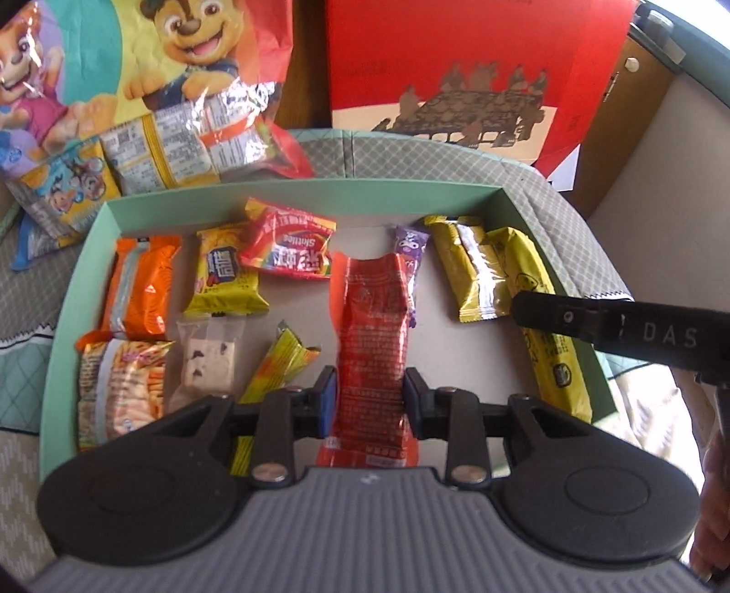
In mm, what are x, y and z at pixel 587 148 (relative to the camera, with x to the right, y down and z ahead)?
(675, -448, 816)

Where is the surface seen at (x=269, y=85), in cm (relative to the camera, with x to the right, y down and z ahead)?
(-9.5, -19.9, 27.2)

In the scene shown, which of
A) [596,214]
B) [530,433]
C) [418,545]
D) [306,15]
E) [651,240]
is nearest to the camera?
[418,545]

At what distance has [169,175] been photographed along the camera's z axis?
27.0 centimetres

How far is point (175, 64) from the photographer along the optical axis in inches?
8.36

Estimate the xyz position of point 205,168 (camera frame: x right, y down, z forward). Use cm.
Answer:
(-15.8, -12.1, 28.7)

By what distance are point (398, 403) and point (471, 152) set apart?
0.402 meters

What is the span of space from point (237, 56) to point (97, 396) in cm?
29.5

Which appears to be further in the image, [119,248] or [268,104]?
[268,104]

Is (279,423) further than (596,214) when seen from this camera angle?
No

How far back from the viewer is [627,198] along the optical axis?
956 mm

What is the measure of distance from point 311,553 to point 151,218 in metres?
0.294

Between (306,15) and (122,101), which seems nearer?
(122,101)

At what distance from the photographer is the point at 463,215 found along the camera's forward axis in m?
0.326

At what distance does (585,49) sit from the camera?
32.7 centimetres

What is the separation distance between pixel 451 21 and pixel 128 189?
382mm

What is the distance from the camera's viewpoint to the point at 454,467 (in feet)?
0.205

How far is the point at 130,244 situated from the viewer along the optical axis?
246 millimetres

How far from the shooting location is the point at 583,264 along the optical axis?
13.48 inches

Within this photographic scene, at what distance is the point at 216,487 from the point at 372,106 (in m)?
0.408

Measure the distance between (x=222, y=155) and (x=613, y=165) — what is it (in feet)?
3.999

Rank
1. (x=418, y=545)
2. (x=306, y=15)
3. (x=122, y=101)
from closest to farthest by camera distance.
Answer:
(x=418, y=545) < (x=122, y=101) < (x=306, y=15)

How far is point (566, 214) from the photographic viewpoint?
402 millimetres
